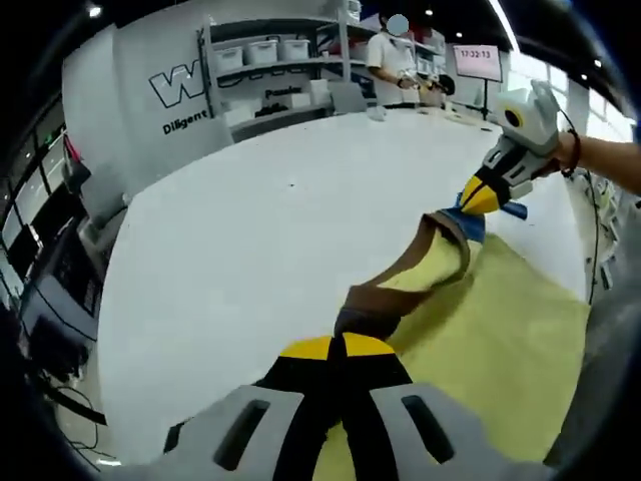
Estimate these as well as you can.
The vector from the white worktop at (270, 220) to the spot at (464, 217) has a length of 11.2 inches.
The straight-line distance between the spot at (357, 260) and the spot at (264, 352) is 6.0 inches.
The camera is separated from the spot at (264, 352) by 7.2 inches.
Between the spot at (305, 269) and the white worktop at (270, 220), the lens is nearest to the spot at (305, 269).
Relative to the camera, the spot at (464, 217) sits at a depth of 8.2 inches.
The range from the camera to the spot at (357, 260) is 10.3 inches.
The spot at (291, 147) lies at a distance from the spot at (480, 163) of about 23.6 inches.
